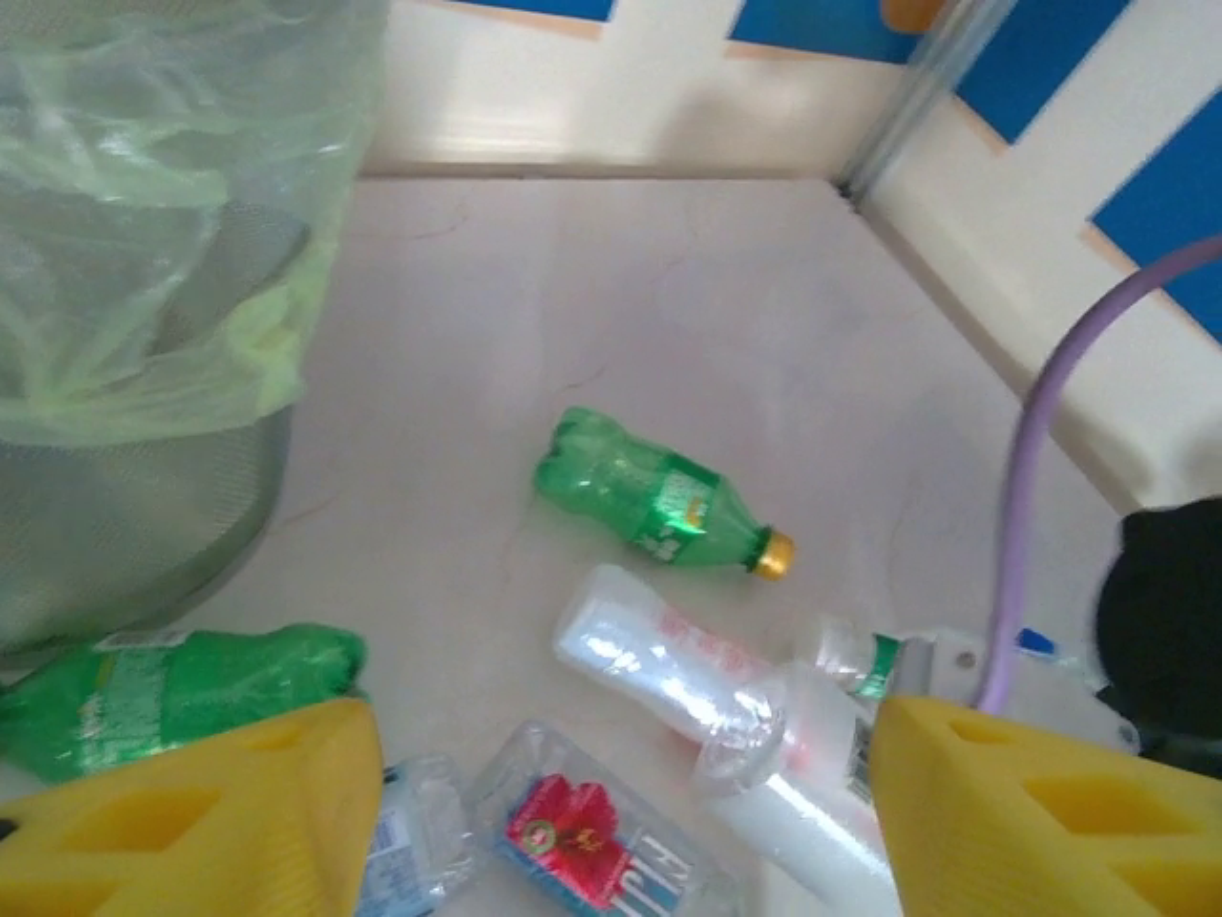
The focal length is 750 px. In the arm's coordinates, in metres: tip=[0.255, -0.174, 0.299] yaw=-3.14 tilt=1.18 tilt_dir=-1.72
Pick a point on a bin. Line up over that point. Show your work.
Bin: at (134, 287)
Spot straight below the gripper: below the image
Error right in the image ≈ -0.103 m
Error up in the image ≈ 0.108 m
Image right, in the arm's axes = (cos(yaw), sin(yaw)) = (cos(-3.14), sin(-3.14)) = (-1.000, -0.002)
Image up, in the arm's axes = (-sin(yaw), cos(yaw)) = (0.002, -1.000)
Move = error right × image right + error up × image up = -0.103 × (-1.000, -0.002) + 0.108 × (0.002, -1.000) = (0.103, -0.108) m
New position = tip + move = (0.255, -0.174) + (0.103, -0.108) = (0.358, -0.282) m
Length of the move = √(0.103² + (-0.108)²) = 0.149 m
Lined up to begin with (within 0.02 m)? 0.149 ≥ 0.02, so no
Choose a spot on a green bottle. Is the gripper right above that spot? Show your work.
Green bottle: at (153, 700)
Spot straight below the gripper: below the image
Error right in the image ≈ -0.105 m
Error up in the image ≈ 0.075 m
Image right, in the arm's axes = (cos(yaw), sin(yaw)) = (cos(-3.14), sin(-3.14)) = (-1.000, -0.002)
Image up, in the arm's axes = (-sin(yaw), cos(yaw)) = (0.002, -1.000)
Move = error right × image right + error up × image up = -0.105 × (-1.000, -0.002) + 0.075 × (0.002, -1.000) = (0.105, -0.075) m
New position = tip + move = (0.255, -0.174) + (0.105, -0.075) = (0.360, -0.249) m
Length of the move = √(0.105² + (-0.075)²) = 0.129 m
Lined up (within 0.02 m)? 0.129 ≥ 0.02, so no
